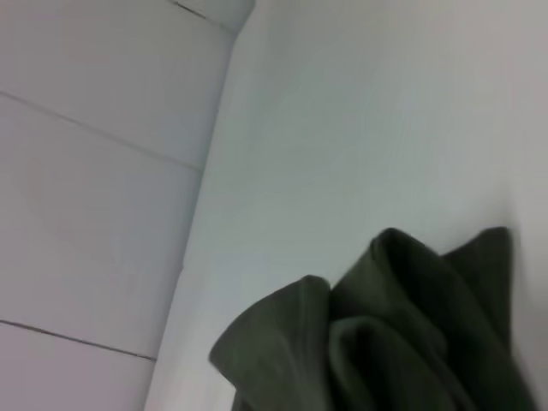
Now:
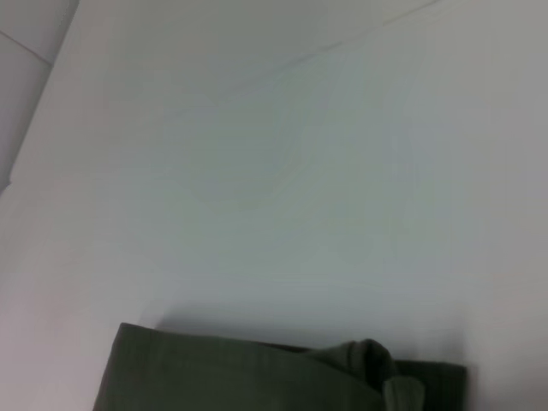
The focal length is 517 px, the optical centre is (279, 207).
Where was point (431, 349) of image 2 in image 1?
[485, 228]
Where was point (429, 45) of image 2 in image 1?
[453, 13]
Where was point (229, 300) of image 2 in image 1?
[338, 270]
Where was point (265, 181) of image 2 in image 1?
[352, 171]
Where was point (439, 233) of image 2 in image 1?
[479, 140]
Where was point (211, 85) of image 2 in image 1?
[308, 125]
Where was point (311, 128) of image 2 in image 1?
[379, 116]
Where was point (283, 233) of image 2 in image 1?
[369, 201]
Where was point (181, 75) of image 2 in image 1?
[287, 130]
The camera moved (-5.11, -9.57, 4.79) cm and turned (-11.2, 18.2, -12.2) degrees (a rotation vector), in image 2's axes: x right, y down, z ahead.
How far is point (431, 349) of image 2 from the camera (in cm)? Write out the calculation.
Match in image 1: (485, 228)
Lens distortion: small
Corrected for the turn = (485, 228) rotated by (11.2, -18.2, 12.2) degrees = (314, 152)
Parallax in y = 152 − 349 = -197 px
Pixels from centre = 152 − 207 = -55 px
Depth = (focal length × move down − pixels from centre × move ahead) / parallax = (517 × (-9.57) − (-55) × 4.79) / (-197) = (-4947.69 − (-263.45)) / (-197) = -4684.24 / (-197) = 23.8 cm
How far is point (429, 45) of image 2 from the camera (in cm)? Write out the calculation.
Match in image 1: (453, 13)
Lens distortion: small
Corrected for the turn = (453, 13) rotated by (11.2, -18.2, 12.2) degrees = (339, -68)
Parallax in y = -68 − 45 = -113 px
Pixels from centre = -68 − 207 = -275 px
Depth = (focal length × move down − pixels from centre × move ahead) / parallax = (517 × (-9.57) − (-275) × 4.79) / (-113) = (-4947.69 − (-1317.25)) / (-113) = -3630.44 / (-113) = 32.1 cm
